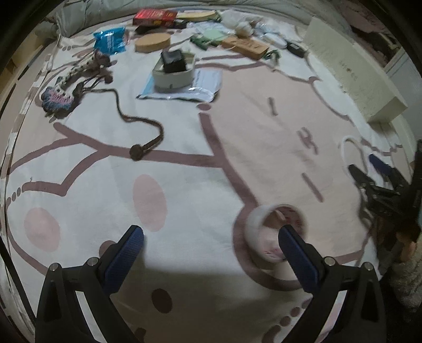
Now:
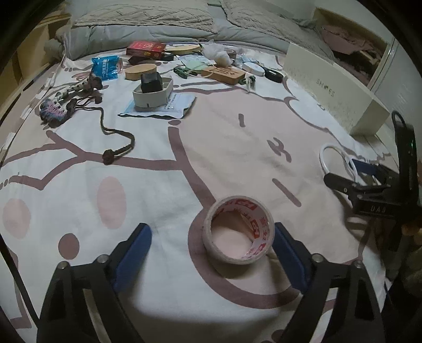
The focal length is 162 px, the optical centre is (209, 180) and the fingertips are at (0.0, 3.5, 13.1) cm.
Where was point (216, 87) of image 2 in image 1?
[240, 62]
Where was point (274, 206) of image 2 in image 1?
[302, 201]
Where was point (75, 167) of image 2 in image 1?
[98, 165]
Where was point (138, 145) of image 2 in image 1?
[168, 136]
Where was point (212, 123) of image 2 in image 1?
[245, 109]
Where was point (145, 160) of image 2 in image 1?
[179, 153]
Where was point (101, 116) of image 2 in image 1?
[116, 100]
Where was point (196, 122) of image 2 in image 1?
[228, 108]
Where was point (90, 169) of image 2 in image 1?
[117, 166]
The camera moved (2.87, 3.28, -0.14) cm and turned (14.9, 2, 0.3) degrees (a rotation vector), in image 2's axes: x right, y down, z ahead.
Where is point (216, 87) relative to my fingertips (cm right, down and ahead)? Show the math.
Match in image 1: (240, 62)
Lens distortion: too large to triangulate
Estimated depth: about 24.2 cm
Right of the camera: about 1.1 cm
Down from the camera: about -15.8 cm
From the fingertips = (right, down, depth) - fingertips = (1.1, -15.8, 24.2) - (0.0, 3.5, 13.1) = (1.1, -19.3, 11.1) cm
Would the fingertips close on that exact spot? no
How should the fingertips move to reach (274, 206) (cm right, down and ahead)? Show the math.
Match in image 1: (302, 201)
Lens distortion: noticeable, but triangulation still works here
Without the rotation = (302, 201) rotated by (-14.9, -2, -0.3) degrees = (301, 245)
Shift in y = 245 - 206 = 39 px
Pixels from centre = 245 - 180 = 65 px
Depth = (focal length * move down - pixels from centre * move ahead) / shift = (162 * 3.28 - 65 * (-0.14)) / 39 = (531.36 - (-9.1)) / 39 = 540.46 / 39 = 13.9 cm
Right of the camera: about 6.0 cm
Down from the camera: about 2.3 cm
From the fingertips = (right, down, depth) - fingertips = (6.0, 2.3, 13.9) - (0.0, 3.5, 13.1) = (6.0, -1.2, 0.8) cm
Would the fingertips close on that exact spot? no
